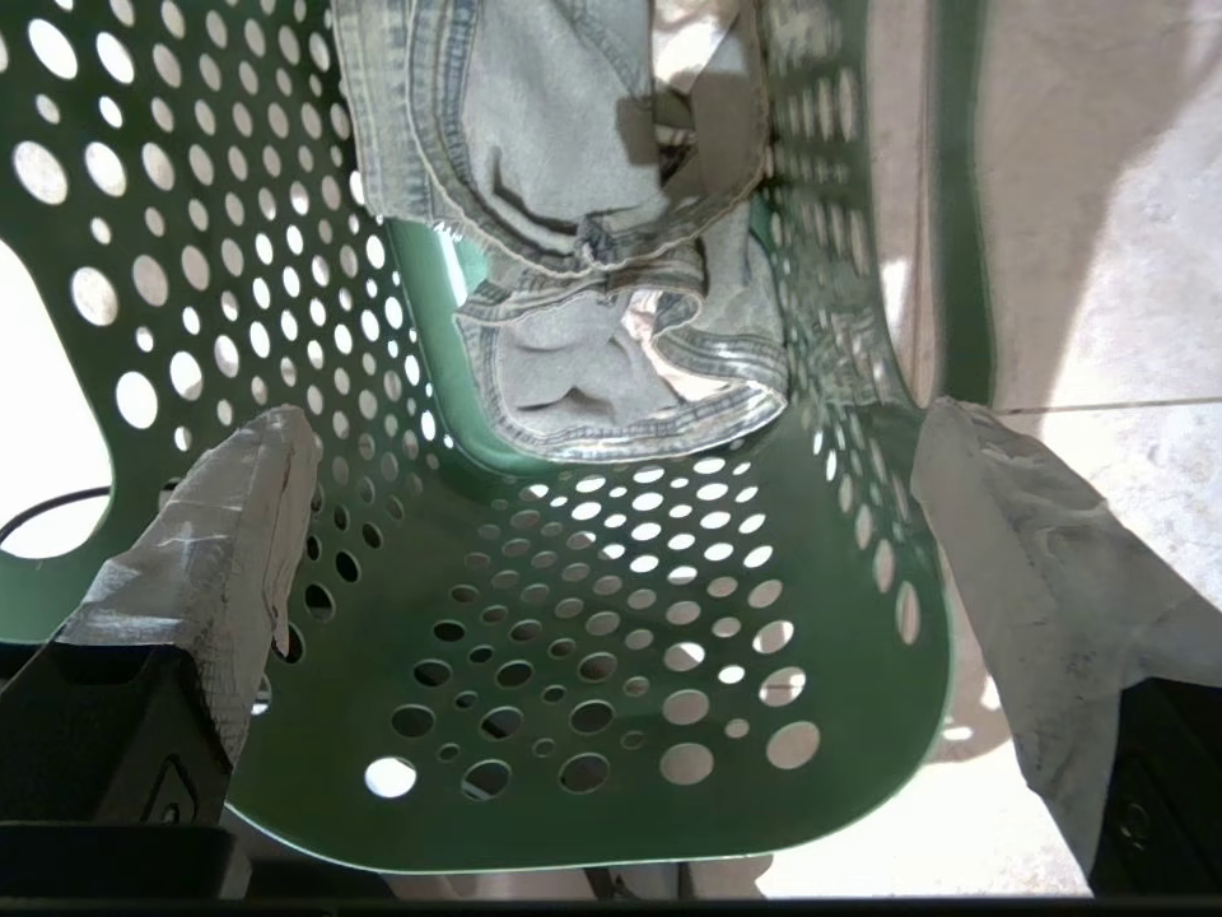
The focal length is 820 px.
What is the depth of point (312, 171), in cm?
41.8
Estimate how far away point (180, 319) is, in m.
0.306
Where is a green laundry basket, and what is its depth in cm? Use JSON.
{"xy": [611, 673], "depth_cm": 34.7}
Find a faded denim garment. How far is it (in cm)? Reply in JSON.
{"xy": [582, 396], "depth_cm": 52.1}
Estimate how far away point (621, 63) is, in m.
0.425
